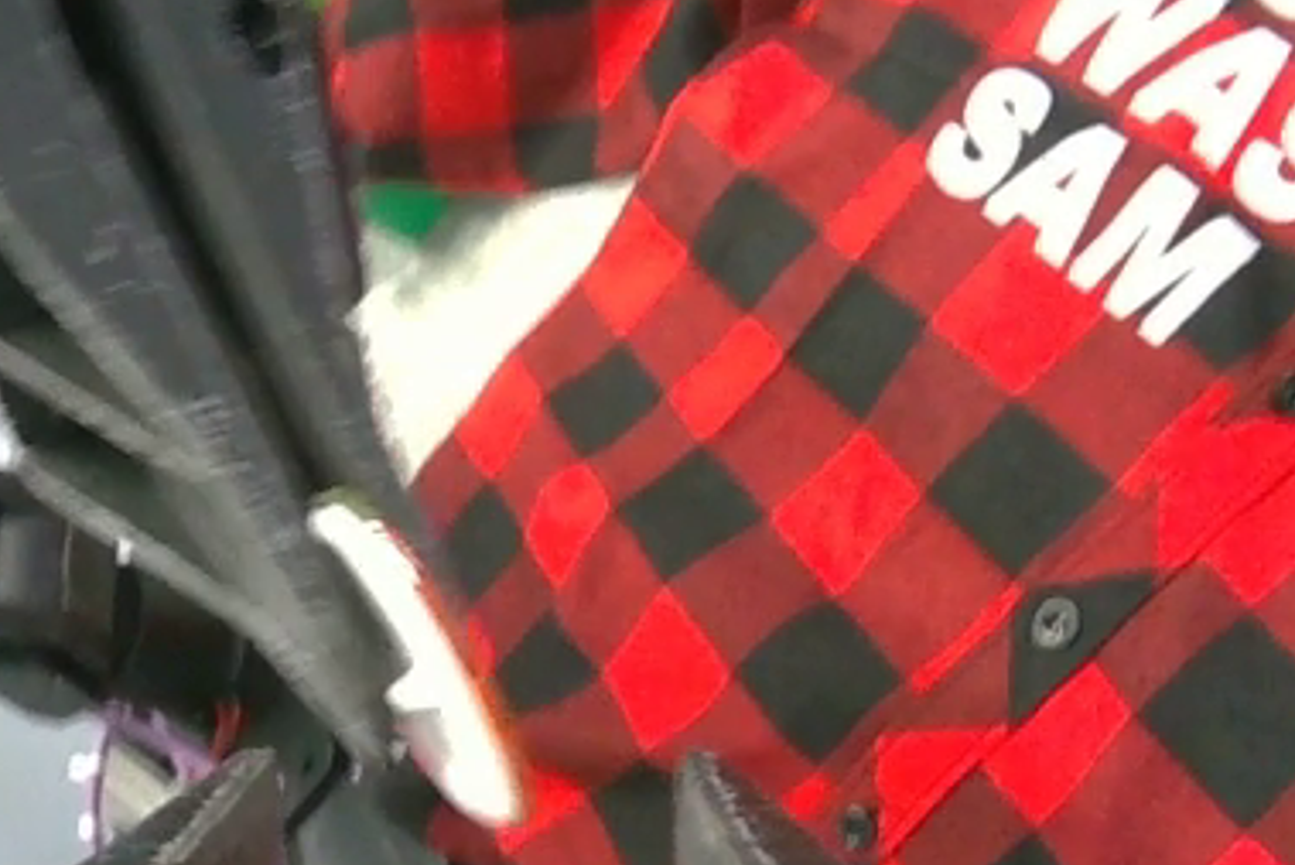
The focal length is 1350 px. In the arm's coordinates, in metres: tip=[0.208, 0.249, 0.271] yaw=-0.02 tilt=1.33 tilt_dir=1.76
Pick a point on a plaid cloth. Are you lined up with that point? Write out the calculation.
Plaid cloth: at (1037, 449)
Spot straight below the gripper: (476, 783)
Offset right in the image: about -0.010 m, after correcting for the viewing angle (in raw pixels, the point is right of the landing spot)
Offset up in the image: about 0.146 m
Image right, in the arm's axes = (cos(yaw), sin(yaw)) = (cos(-0.02), sin(-0.02)) = (1.000, -0.020)
Image up, in the arm's axes = (-sin(yaw), cos(yaw)) = (0.020, 1.000)
Move = offset right * image right + offset up * image up = -0.010 * (1.000, -0.020) + 0.146 * (0.020, 1.000) = (-0.007, 0.146) m
Goal = tip + move = (0.208, 0.249) + (-0.007, 0.146) = (0.201, 0.395) m
Length of the move = sqrt((-0.007)^2 + 0.146^2) = 0.146 m
Lined up (within 0.02 m)? 0.146 >= 0.02, so no
